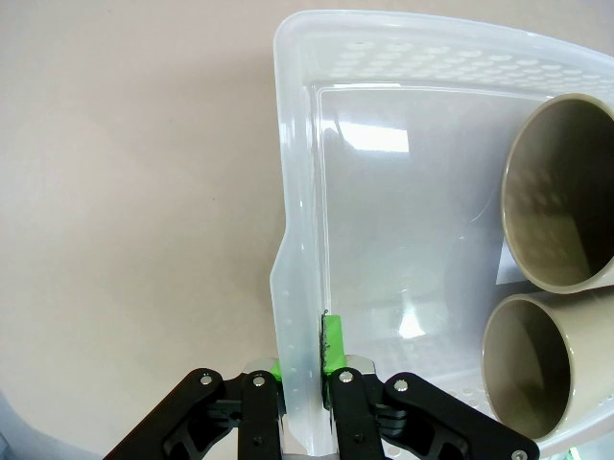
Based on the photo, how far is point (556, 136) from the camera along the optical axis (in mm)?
134

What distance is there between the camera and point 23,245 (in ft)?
0.737

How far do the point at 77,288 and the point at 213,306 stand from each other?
0.120m

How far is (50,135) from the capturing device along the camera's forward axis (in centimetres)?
19.2

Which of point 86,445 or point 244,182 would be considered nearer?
point 244,182

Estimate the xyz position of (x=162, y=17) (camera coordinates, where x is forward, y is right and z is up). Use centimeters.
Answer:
(16.5, -8.5, 12.9)

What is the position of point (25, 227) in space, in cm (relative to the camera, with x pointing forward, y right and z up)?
(21.9, -23.1, 0.6)

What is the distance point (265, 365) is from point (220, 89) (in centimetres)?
14.6

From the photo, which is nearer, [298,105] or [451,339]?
[298,105]

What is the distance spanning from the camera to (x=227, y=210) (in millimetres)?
203

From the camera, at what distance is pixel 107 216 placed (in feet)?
0.687

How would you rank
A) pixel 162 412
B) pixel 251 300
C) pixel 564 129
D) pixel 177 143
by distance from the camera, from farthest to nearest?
pixel 251 300 → pixel 177 143 → pixel 564 129 → pixel 162 412

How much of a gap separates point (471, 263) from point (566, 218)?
0.068 metres

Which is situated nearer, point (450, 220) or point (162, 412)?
point (162, 412)

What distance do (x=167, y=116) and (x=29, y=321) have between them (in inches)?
9.91

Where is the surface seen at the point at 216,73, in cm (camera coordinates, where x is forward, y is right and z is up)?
(17.6, -5.0, 9.1)

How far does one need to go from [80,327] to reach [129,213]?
0.416 ft

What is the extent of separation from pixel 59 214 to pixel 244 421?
8.59 inches

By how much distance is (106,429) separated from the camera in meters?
0.296

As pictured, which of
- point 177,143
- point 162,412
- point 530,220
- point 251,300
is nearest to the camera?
point 162,412

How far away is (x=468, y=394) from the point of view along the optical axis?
0.219 metres

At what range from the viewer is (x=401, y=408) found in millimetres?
91

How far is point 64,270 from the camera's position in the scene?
0.228 metres
